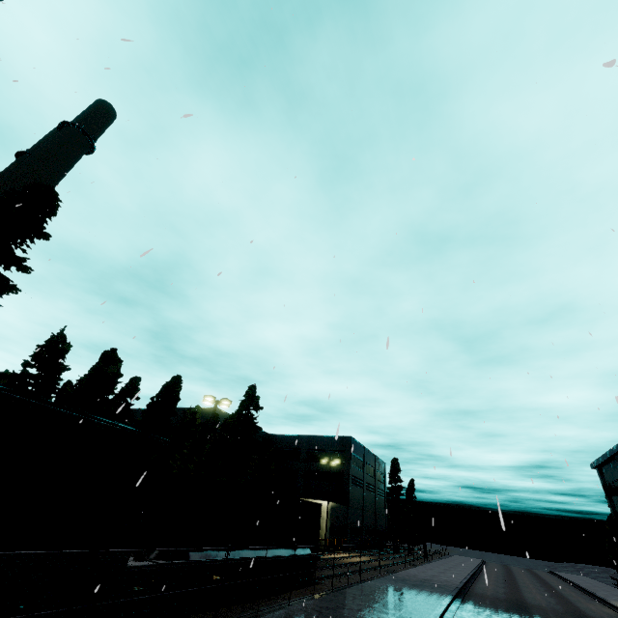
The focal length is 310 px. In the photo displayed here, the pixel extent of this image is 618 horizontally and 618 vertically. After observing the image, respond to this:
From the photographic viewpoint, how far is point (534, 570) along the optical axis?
5972cm

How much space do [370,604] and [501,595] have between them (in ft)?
62.0

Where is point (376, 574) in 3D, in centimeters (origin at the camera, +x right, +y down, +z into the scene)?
(559, 2206, 2572)

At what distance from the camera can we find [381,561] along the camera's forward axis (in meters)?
35.0

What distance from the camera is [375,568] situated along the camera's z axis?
27.9 m

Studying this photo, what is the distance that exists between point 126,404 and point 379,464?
50.6m

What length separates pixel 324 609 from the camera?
13.6 m

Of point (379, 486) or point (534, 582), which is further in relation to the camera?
point (379, 486)

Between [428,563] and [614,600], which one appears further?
[428,563]

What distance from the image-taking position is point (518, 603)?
23359 mm

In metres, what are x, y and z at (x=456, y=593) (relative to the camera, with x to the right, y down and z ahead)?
(10.45, 20.17, 21.92)

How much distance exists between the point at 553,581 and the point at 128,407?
64.1 meters

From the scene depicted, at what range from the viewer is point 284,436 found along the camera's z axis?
57.0m

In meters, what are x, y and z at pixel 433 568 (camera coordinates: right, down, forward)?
(14.34, 29.97, 35.72)

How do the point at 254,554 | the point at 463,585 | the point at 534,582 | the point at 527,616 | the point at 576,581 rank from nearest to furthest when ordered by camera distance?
the point at 254,554 → the point at 527,616 → the point at 463,585 → the point at 534,582 → the point at 576,581

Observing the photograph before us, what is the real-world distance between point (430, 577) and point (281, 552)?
20600 millimetres

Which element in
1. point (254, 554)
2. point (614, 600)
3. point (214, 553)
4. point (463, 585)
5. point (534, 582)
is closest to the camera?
point (214, 553)

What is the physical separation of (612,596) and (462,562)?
2091cm

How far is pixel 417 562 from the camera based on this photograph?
3997cm

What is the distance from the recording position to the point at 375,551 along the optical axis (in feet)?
153

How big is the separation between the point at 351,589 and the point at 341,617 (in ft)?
22.8

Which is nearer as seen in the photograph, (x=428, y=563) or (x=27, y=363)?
(x=27, y=363)

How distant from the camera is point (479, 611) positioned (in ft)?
61.5
